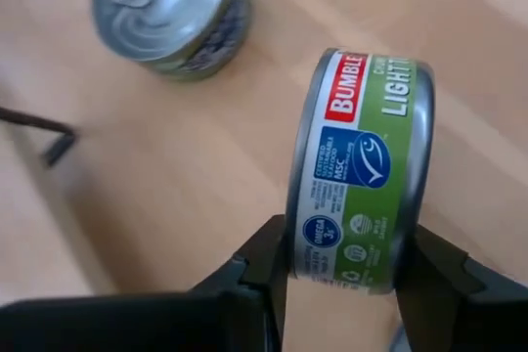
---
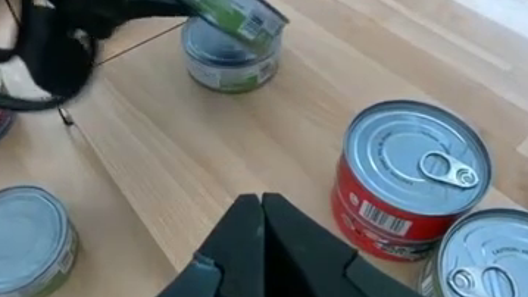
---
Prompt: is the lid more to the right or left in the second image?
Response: right

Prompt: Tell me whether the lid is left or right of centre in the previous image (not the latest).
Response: left

